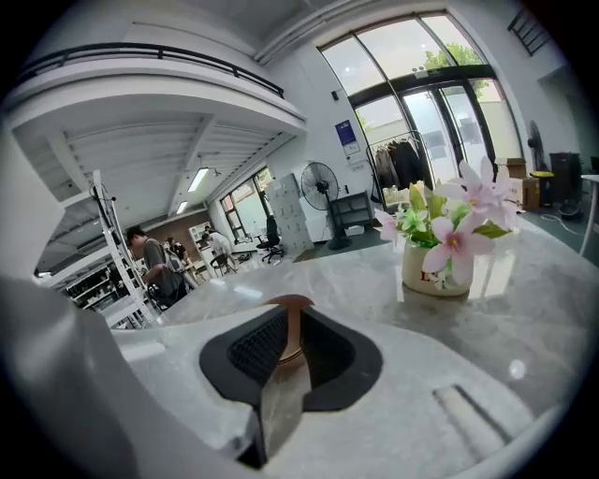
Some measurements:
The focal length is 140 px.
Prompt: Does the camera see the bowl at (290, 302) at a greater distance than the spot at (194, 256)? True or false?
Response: False

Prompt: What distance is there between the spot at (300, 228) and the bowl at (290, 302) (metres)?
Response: About 3.036 metres apart.

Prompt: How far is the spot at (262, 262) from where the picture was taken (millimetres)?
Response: 3906 millimetres from the camera.

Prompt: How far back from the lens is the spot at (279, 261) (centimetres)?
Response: About 351.1 centimetres from the camera.

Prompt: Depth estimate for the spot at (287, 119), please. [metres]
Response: It's 2.178 metres away.

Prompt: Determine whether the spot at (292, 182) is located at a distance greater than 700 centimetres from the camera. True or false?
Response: False

